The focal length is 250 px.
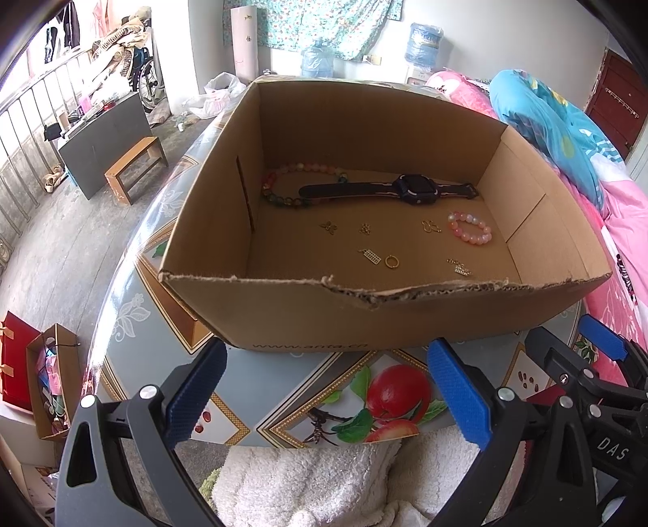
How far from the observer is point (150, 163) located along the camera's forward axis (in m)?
0.882

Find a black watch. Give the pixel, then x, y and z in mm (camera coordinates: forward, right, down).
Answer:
(413, 189), at (279, 110, -102)

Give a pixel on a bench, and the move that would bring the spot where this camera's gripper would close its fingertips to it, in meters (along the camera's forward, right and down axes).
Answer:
(131,161), offset (0.587, -0.792, -0.494)

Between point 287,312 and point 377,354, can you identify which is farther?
point 377,354

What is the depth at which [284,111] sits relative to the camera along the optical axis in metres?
0.227

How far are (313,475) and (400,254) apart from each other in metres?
0.211

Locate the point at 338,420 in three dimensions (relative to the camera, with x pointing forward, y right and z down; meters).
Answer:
(0.142, 0.010, 0.096)

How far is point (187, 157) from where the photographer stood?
0.268 metres

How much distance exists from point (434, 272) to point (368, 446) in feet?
0.558

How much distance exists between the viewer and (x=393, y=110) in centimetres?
22.3

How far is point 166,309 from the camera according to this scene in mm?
169

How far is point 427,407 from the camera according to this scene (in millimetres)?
148

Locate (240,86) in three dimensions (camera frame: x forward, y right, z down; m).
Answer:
(1.225, -0.544, -1.216)

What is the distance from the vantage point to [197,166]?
255 millimetres

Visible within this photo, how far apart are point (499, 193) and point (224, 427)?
0.381 m

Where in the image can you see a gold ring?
(392, 262)

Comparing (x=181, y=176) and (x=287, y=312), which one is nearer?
(x=287, y=312)

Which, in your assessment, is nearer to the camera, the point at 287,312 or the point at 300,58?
the point at 287,312

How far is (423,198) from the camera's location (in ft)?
0.904

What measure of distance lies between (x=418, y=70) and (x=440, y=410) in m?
1.932

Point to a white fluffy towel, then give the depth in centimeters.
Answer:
(308, 483), 13.2 centimeters

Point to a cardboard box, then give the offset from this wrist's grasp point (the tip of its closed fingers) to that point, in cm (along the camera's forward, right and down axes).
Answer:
[308,312], offset (-3.9, -0.6, -2.0)
